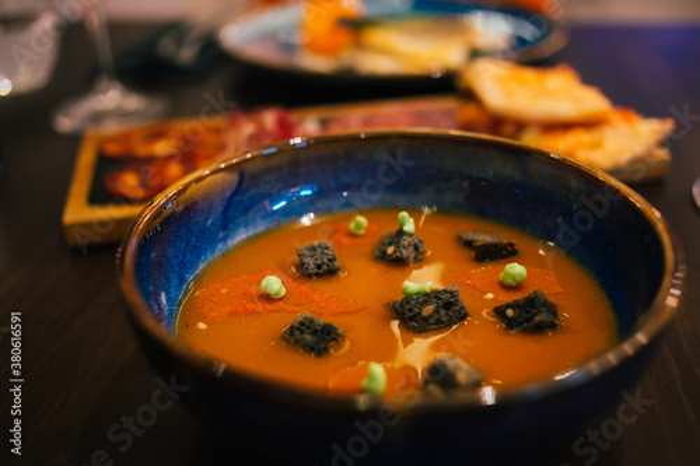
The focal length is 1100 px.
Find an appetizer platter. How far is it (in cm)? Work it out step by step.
Pixel: (471, 108)
Edge pixels: (76, 171), (672, 121)
Span in the image = sqrt((672 - 76)^2 + (171 - 121)^2) = 598 px
True span ≈ 32.6 cm
Distance = focal length * true span / span in the image = 1100 * 32.6 / 598 = 60.0 cm
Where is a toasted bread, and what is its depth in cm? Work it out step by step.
Pixel: (534, 93)
Edge pixels: (459, 77), (612, 109)
Span in the image = sqrt((612 - 459)^2 + (109 - 77)^2) = 156 px
True span ≈ 8.8 cm
Distance = focal length * true span / span in the image = 1100 * 8.8 / 156 = 62.1 cm
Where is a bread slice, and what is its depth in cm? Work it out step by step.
Pixel: (605, 139)
Edge pixels: (518, 139), (669, 133)
Span in the image = sqrt((669 - 518)^2 + (139 - 133)^2) = 151 px
True span ≈ 8.0 cm
Distance = focal length * true span / span in the image = 1100 * 8.0 / 151 = 58.3 cm
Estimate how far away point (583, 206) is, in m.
0.421
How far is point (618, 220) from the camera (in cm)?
40.3
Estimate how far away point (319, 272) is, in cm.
42.6
